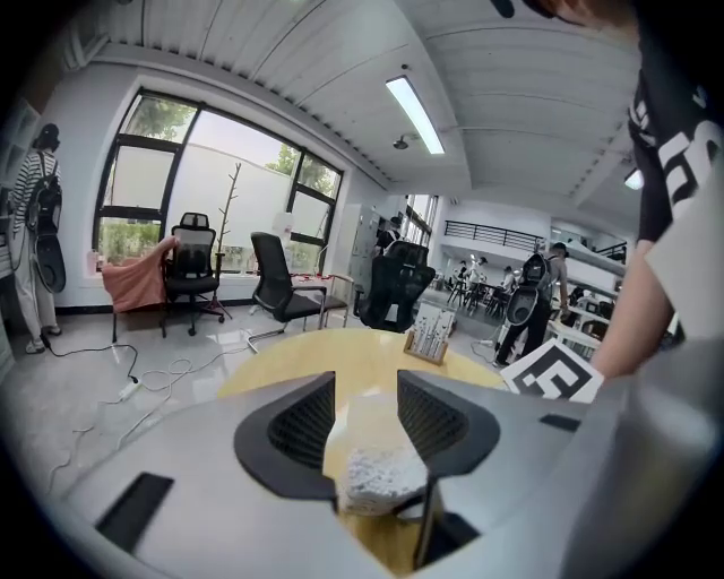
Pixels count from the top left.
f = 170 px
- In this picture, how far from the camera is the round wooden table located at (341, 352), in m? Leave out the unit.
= 0.370
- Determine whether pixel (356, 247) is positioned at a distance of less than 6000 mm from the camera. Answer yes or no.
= yes
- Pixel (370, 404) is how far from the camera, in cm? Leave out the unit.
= 24.1
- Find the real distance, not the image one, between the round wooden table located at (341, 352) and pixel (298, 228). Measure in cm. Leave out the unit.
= 287.7
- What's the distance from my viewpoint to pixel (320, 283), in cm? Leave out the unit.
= 240.2
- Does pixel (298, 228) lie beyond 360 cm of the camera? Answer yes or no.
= no
